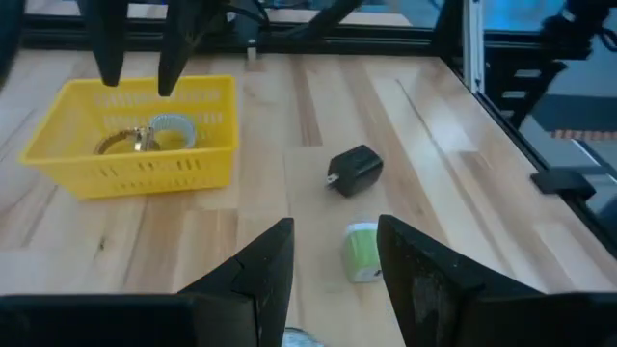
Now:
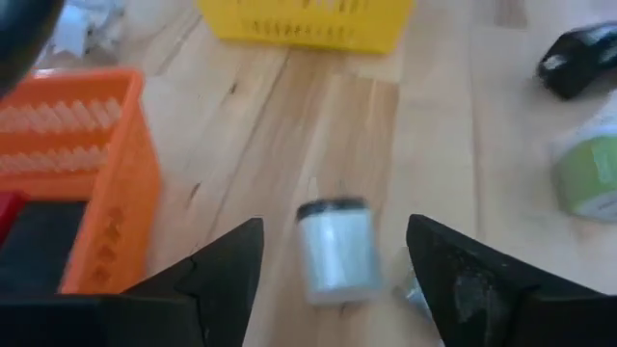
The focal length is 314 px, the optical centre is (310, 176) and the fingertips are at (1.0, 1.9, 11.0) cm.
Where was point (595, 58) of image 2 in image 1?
[351, 174]
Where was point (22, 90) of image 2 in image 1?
out of view
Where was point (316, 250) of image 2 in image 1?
out of view
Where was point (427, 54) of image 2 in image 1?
[256, 179]
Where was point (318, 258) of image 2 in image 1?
out of view
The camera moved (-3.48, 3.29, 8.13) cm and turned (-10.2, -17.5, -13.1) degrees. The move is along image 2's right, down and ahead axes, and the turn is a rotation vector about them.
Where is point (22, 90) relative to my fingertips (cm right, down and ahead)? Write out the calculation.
Match in image 1: out of view, so can't triangulate
Estimated depth: about 12.3 cm
Right of the camera: about -11.5 cm
Down from the camera: about -3.4 cm
From the fingertips = (right, down, depth) - fingertips = (-11.5, -3.4, 12.3) - (1.0, 1.9, 11.0) = (-12.5, -5.3, 1.3) cm
Would closing now pinch that exact spot? no
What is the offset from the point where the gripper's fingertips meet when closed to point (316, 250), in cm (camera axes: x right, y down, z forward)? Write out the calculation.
Match in image 1: out of view, so can't triangulate
Estimated depth: about 11.1 cm
Right of the camera = (x - centre x) * depth / focal length = (316 - 310) * 11.1 / 314 = 0.2 cm
Down from the camera = (y - centre y) * depth / focal length = (250 - 176) * 11.1 / 314 = 2.6 cm
From the fingertips = (right, down, depth) - fingertips = (0.2, 2.6, 11.1) - (1.0, 1.9, 11.0) = (-0.8, 0.7, 0.1) cm
Would closing now pinch that exact spot? yes
